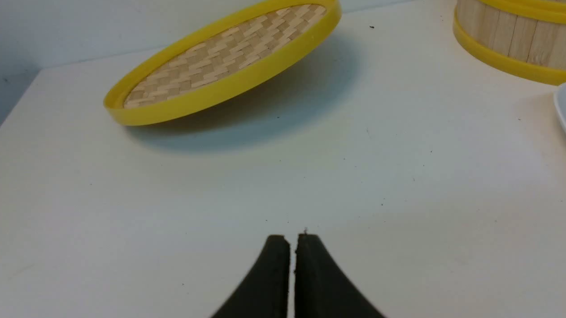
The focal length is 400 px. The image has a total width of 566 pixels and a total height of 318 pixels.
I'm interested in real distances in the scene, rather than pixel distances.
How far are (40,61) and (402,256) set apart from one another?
549 millimetres

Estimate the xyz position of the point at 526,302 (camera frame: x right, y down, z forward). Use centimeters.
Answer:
(13.9, 8.2, 23.1)

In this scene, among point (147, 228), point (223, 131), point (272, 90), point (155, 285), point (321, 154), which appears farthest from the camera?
point (272, 90)

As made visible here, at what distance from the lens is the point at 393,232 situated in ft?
0.917

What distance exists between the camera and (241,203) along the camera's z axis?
321mm

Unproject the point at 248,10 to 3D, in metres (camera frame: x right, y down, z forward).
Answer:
(-0.044, -0.189, 0.520)

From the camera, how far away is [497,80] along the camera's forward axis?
1.292 feet

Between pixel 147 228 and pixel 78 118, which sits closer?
pixel 147 228

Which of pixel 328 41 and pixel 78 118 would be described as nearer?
pixel 78 118

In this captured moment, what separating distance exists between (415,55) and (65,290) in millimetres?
399

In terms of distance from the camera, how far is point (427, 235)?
27.4 cm

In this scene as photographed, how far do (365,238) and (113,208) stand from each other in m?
0.207

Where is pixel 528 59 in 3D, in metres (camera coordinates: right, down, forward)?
(0.227, -0.092, 0.376)

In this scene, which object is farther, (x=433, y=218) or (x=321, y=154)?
(x=321, y=154)

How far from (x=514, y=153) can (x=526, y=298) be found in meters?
0.126

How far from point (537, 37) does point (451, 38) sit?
0.117m

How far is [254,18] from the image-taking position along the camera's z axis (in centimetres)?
51.9

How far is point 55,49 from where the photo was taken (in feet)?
1.822

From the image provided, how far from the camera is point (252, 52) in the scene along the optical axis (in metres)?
0.463

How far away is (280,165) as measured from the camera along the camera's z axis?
1.141 ft

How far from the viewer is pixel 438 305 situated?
0.237 meters

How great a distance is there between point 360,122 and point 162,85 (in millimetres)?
231

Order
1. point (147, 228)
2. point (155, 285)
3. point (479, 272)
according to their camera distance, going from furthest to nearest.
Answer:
point (147, 228) > point (155, 285) > point (479, 272)
